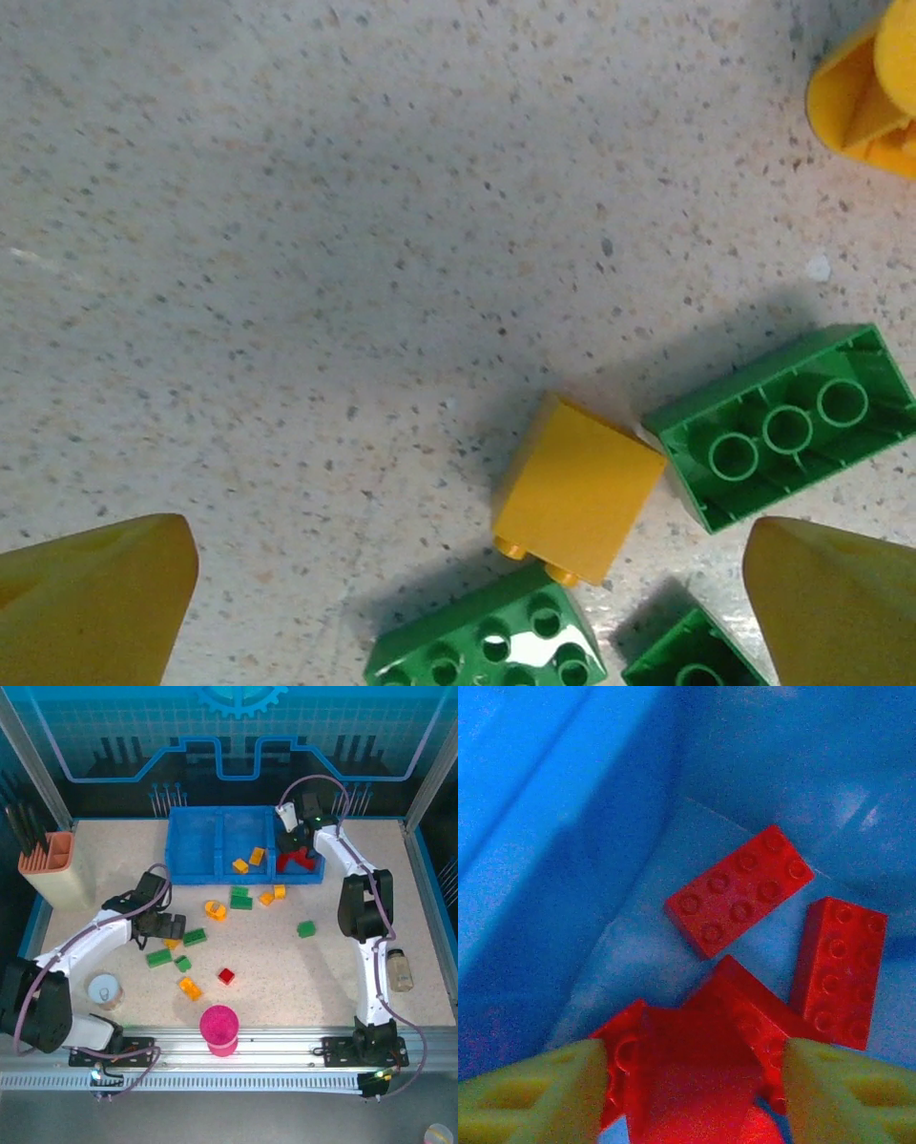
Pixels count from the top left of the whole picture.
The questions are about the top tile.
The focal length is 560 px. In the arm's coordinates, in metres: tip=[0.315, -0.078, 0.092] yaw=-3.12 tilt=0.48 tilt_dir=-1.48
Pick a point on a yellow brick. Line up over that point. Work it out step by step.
Yellow brick: at (577, 495)
Where the gripper would land: (477, 453)
Offset right in the picture ≈ 0.027 m
Offset up in the picture ≈ -0.006 m
Picture right, in the arm's axes = (cos(yaw), sin(yaw)) = (cos(-3.12), sin(-3.12)) = (-1.000, -0.022)
Picture up, in the arm's axes = (-sin(yaw), cos(yaw)) = (0.022, -1.000)
Move = offset right · picture right + offset up · picture up = 0.027 · (-1.000, -0.022) + (-0.006) · (0.022, -1.000) = (-0.027, 0.005) m
New position = tip + move = (0.315, -0.078) + (-0.027, 0.005) = (0.288, -0.073) m
Length of the move = √((-0.027)² + 0.005²) = 0.027 m
Lined up to begin with (within 0.02 m)? 0.027 ≥ 0.02, so no
